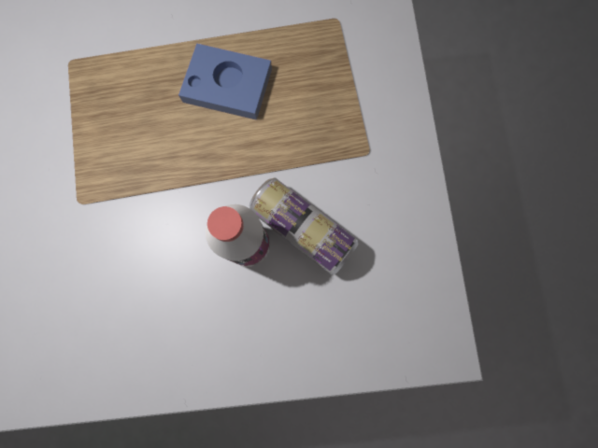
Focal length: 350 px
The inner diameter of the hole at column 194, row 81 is 1.8 cm.
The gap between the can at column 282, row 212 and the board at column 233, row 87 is 9.7 cm.
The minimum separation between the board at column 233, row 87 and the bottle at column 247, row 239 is 14.4 cm.
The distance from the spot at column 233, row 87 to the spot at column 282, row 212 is 19.5 cm.
